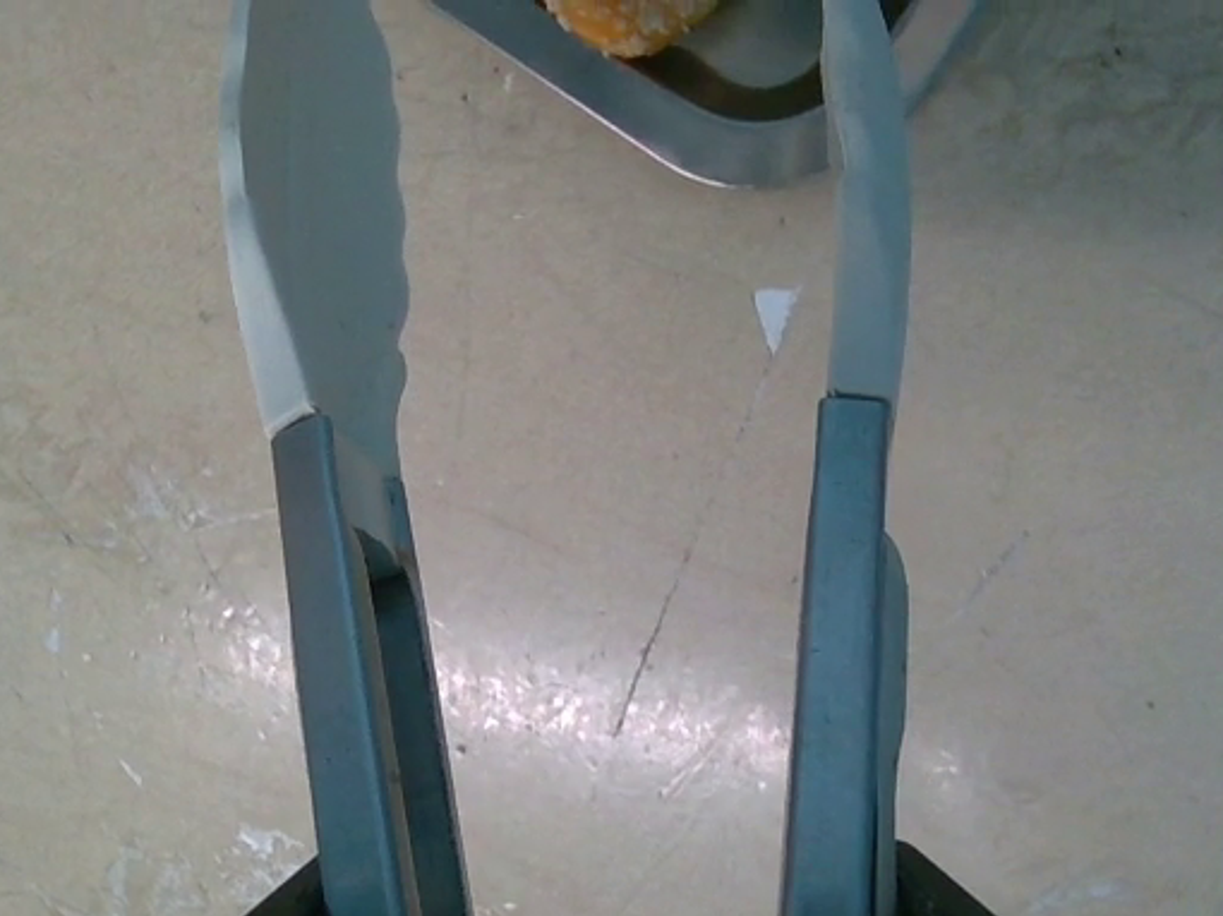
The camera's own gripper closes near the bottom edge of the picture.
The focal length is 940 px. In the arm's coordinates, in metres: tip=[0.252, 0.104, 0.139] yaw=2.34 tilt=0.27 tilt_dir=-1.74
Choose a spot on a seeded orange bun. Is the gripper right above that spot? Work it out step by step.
Seeded orange bun: at (615, 34)
Where the gripper would land: (712, 560)
Offset right in the picture ~ -0.018 m
Offset up in the picture ~ 0.109 m
Picture right, in the arm's axes = (cos(yaw), sin(yaw)) = (cos(2.34), sin(2.34)) = (-0.696, 0.718)
Picture up, in the arm's axes = (-sin(yaw), cos(yaw)) = (-0.718, -0.696)
Move = offset right * picture right + offset up * picture up = -0.018 * (-0.696, 0.718) + 0.109 * (-0.718, -0.696) = (-0.066, -0.089) m
Goal = tip + move = (0.252, 0.104) + (-0.066, -0.089) = (0.186, 0.015) m
Distance to move = sqrt((-0.066)**2 + (-0.089)**2) = 0.111 m
Lined up (within 0.02 m)? 0.111 >= 0.02, so no
